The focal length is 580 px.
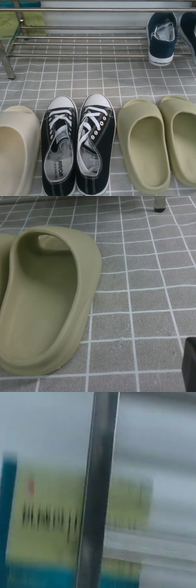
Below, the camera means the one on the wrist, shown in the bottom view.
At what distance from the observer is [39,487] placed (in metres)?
0.660

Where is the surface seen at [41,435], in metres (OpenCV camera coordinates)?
(-0.066, -0.064, 0.682)

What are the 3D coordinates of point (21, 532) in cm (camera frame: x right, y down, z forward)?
(-8.6, 4.8, 66.1)

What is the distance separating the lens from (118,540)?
64.0cm

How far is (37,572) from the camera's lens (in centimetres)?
66.2

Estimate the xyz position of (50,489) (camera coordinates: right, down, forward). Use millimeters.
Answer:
(-54, 0, 659)

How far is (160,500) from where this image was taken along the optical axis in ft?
2.293

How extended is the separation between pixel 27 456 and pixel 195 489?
0.202m

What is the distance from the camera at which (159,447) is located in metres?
0.693

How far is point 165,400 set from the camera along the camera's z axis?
0.689 metres

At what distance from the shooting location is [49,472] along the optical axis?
66.0cm

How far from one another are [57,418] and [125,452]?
0.089m

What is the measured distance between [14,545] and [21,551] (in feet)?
0.034

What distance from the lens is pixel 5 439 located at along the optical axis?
681mm

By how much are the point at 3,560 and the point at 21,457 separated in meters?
0.121

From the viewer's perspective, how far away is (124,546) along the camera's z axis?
64.0 cm
